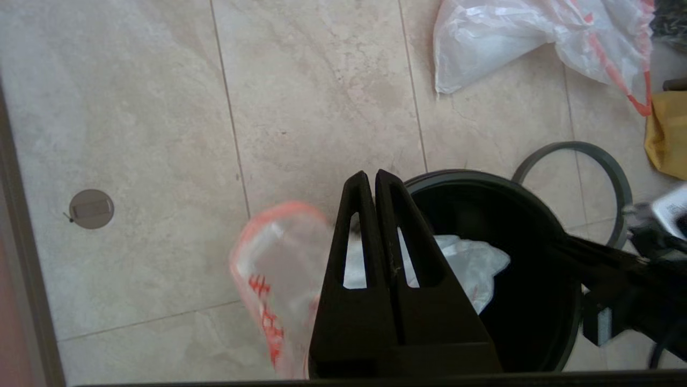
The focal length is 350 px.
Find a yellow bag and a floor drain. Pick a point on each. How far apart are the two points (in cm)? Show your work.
Yellow bag: at (665, 135), depth: about 64.9 cm
Floor drain: at (91, 208), depth: about 53.1 cm
Gap in the image plane: about 99.3 cm
Depth gap = 64.9 - 53.1 = 11.8 cm
Distance = sqrt(gap in the image plane^2 + depth gap^2) = sqrt(99.3^2 + 11.8^2) = 100.0 cm
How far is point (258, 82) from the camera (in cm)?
54.9
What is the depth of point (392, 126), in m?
0.608
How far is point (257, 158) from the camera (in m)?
0.567
